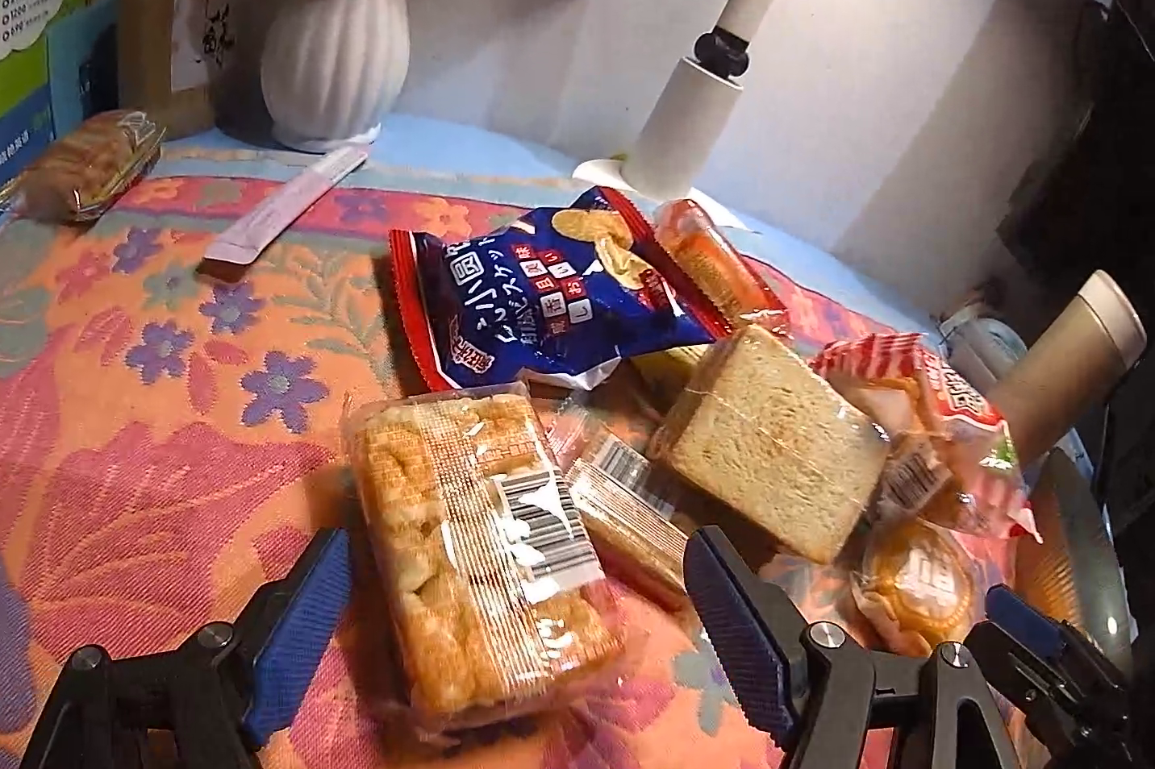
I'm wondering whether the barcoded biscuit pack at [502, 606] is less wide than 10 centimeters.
Yes.
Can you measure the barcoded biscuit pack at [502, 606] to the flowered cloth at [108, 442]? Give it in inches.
~5.0 inches.
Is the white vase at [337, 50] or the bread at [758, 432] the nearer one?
The bread.
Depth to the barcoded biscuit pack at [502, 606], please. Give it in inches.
~3.9 inches.
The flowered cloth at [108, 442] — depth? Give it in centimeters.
~11.6 centimeters.
